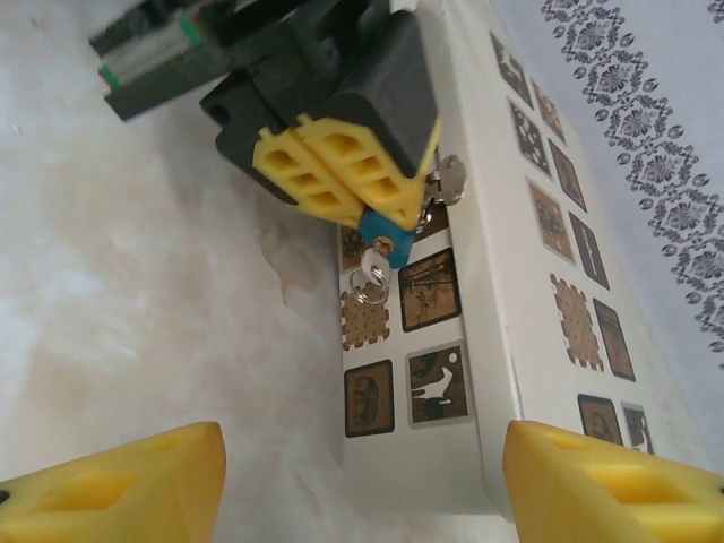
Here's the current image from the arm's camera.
Input: If I drew a straight line from the surface at <104, 233> to the padlock @ <381, 232>, how long would it be in centimeters?
Output: 12
Input: Determine the additional camera distance of the surface at <334, 356> over the surface at <177, 347>. Report lengths in centimeters.
Output: 5
Input: Ranking the surface at <252, 313> and the surface at <71, 430> by distance from the camera, which comes out farther?
Output: surface at <252, 313>
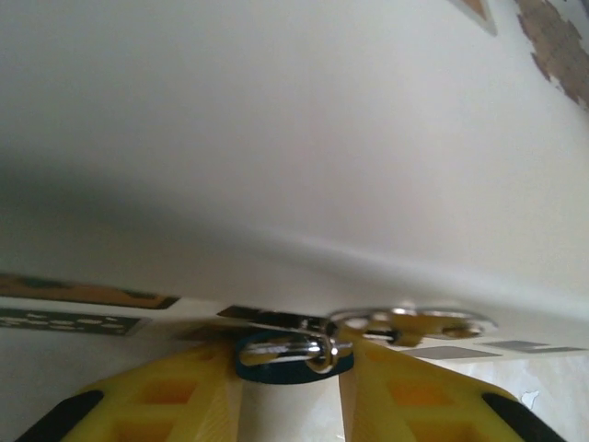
Input: If I drew a straight line from the surface at <156, 337> to the blue padlock @ <294, 370>, how long would it be in centimeters?
Output: 4
Input: Determine the additional camera distance of the blue padlock @ <294, 370> over the surface at <114, 398>. Report lengths in centimeters.
Output: 2
Input: Ranking the surface at <259, 316> and the surface at <335, 425> by distance from the camera, which comes out farther?
Output: surface at <335, 425>
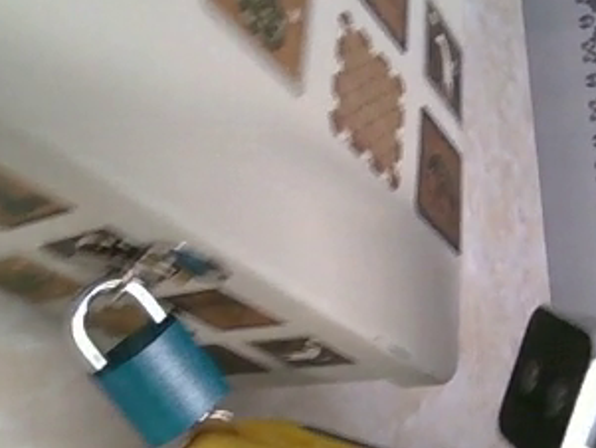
Input: If I drew a straight line from the silver shackle @ <107, 322> to the surface at <145, 137>, how long would it be in centimeters?
Output: 9
Input: Determine the additional camera distance of the silver shackle @ <107, 322> over the surface at <40, 139>. Report lengths in centimeters.
Output: 9
Input: Ranking the surface at <513, 179> and the surface at <272, 332> by distance from the camera, which comes out farther?
Output: surface at <513, 179>
